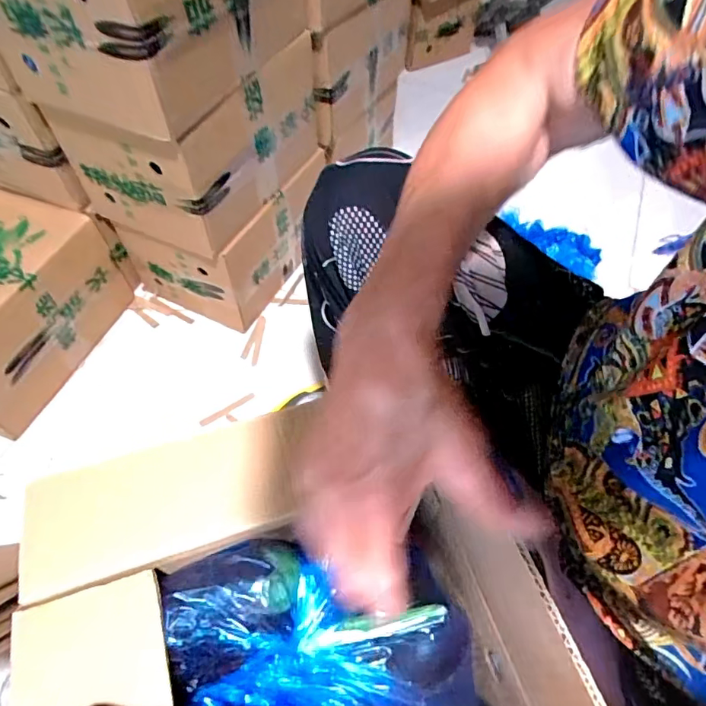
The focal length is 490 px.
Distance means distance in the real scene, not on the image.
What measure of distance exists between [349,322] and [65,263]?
590 millimetres

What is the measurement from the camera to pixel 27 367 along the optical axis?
0.669 meters

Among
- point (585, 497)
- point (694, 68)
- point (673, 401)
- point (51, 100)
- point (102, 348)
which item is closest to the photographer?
point (694, 68)

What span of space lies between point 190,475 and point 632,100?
366 millimetres

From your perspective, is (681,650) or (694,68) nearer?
(694,68)

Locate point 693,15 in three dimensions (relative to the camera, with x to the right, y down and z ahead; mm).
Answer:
(148, -147, 213)

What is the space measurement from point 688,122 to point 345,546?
0.270 meters

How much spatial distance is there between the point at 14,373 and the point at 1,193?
0.286 m

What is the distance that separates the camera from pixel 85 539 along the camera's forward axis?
13.44 inches

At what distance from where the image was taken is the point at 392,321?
0.231 m

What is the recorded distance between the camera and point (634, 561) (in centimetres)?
30.0

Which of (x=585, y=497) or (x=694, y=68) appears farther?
(x=585, y=497)

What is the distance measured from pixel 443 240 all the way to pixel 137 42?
1.209 ft

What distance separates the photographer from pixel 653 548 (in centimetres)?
29.1

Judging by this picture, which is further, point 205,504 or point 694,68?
point 205,504

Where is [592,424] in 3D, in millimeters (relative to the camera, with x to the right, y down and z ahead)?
(168, 50, 344)

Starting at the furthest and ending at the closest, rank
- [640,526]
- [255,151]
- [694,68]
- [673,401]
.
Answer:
1. [255,151]
2. [640,526]
3. [673,401]
4. [694,68]

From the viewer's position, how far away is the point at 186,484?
365mm

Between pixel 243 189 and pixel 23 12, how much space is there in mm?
275

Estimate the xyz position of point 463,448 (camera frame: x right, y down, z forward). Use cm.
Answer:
(5.3, 4.6, 23.4)

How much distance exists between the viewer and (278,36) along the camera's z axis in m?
0.610

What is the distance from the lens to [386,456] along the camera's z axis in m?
0.227

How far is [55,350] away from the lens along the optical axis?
70.9 cm
